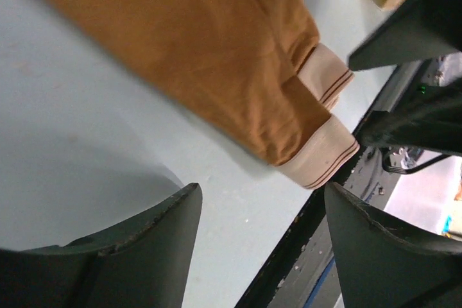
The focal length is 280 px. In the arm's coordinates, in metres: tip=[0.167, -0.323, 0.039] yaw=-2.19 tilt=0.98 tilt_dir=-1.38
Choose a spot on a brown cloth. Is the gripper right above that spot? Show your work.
Brown cloth: pixel (230, 54)
Where the gripper would land: (223, 176)
Error right in the image ≈ -0.013 m (measured parallel to the ground, though from here the point appears right of the landing spot)
Error up in the image ≈ 0.070 m
Image right, in the arm's axes = (cos(yaw), sin(yaw)) = (cos(-2.19), sin(-2.19)) = (-0.580, -0.814)
Image up, in the arm's axes = (-sin(yaw), cos(yaw)) = (0.814, -0.580)
Move = error right × image right + error up × image up = -0.013 × (-0.580, -0.814) + 0.070 × (0.814, -0.580) = (0.065, -0.030) m
New position = tip + move = (0.167, -0.323) + (0.065, -0.030) = (0.232, -0.353) m
Distance to move = √(0.065² + (-0.030)²) = 0.072 m
Lined up (within 0.02 m)? 0.072 ≥ 0.02, so no
